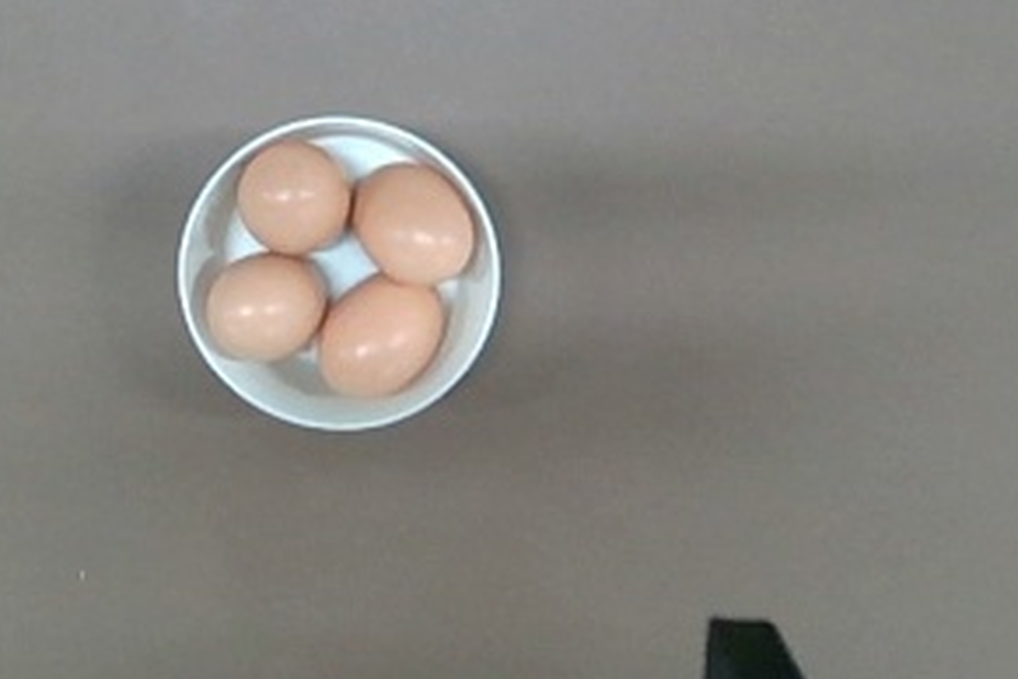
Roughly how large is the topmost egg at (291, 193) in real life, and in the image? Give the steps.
Actual span ~ 4.1 cm
Endpoints: (255, 157), (334, 236)
Span in the image = sqrt((334 - 255)**2 + (236 - 157)**2) = 112 px
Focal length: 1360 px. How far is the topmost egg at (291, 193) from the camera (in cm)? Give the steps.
Depth = focal length * actual span / span in the image = 1360 * 4.1 / 112 = 49.8 cm
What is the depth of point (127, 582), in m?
0.57
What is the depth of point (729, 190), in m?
0.55
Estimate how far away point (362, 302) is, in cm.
51.0
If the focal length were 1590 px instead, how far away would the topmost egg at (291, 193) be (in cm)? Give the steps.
Depth = focal length * actual span / span in the image = 1590 * 4.1 / 112 = 58.2 cm
